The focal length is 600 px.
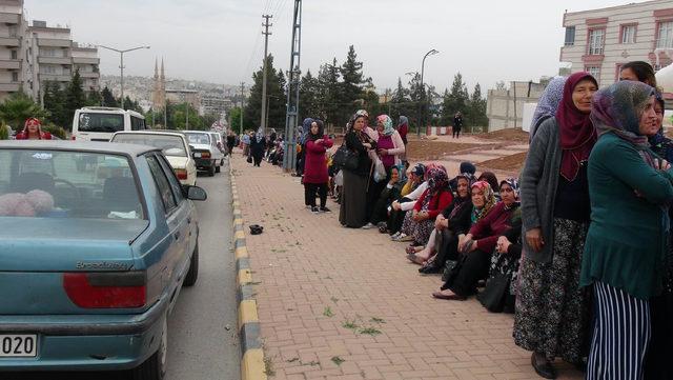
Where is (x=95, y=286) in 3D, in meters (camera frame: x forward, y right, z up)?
(3.25, -1.30, -0.52)

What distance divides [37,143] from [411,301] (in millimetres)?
3585

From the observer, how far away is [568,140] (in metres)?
3.88

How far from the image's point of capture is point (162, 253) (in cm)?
380

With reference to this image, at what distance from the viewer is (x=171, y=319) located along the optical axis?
564 cm

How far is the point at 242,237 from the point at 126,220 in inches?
213

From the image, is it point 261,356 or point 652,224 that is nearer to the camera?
point 652,224

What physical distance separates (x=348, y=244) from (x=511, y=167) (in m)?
14.5

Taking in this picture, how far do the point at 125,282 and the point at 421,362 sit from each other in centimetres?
217

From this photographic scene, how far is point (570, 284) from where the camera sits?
3949 mm

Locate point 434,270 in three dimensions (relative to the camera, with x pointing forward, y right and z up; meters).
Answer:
(7.12, 1.16, -0.94)

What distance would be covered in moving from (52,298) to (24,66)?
260 feet

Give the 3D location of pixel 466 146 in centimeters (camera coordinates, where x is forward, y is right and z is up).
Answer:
(3338, 719, 239)

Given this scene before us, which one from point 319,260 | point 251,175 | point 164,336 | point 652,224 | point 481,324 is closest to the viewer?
point 652,224

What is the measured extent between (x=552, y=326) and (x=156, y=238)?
263cm

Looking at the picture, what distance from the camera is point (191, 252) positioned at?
19.9 ft

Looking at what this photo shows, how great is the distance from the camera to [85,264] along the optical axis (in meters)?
3.23

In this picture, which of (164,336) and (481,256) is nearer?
(164,336)

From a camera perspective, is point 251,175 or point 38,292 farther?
point 251,175

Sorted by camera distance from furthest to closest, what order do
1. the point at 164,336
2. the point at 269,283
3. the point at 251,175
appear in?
the point at 251,175
the point at 269,283
the point at 164,336

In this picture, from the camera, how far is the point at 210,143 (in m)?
23.0

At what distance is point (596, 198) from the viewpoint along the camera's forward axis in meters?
3.32

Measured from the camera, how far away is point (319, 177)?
11.9m
